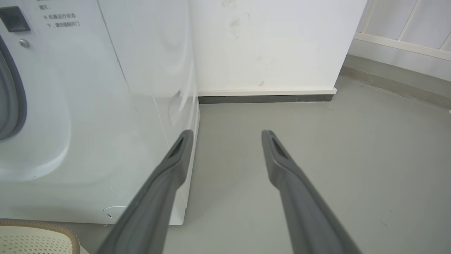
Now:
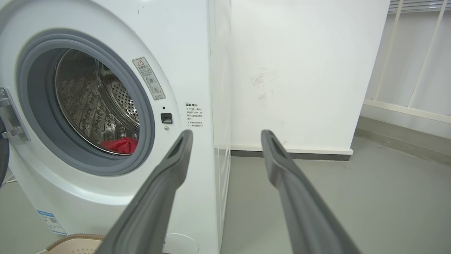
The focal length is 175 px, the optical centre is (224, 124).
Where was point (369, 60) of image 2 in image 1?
out of view
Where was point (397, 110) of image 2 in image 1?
[385, 45]
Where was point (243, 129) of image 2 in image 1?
[212, 70]
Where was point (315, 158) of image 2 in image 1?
[295, 100]
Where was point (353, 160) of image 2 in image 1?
[336, 100]
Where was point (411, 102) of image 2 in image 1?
[403, 34]
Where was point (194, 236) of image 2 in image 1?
hidden
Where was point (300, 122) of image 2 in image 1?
[281, 57]
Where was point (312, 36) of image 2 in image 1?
out of view
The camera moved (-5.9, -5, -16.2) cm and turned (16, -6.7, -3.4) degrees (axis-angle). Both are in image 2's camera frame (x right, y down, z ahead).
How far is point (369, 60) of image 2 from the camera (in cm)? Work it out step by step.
In image 1: out of view, so can't triangulate
Estimated depth ≈ 79.6 cm
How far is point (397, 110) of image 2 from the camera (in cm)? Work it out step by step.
In image 1: (385, 45)
Lens distortion: too large to triangulate
Estimated depth ≈ 119.2 cm
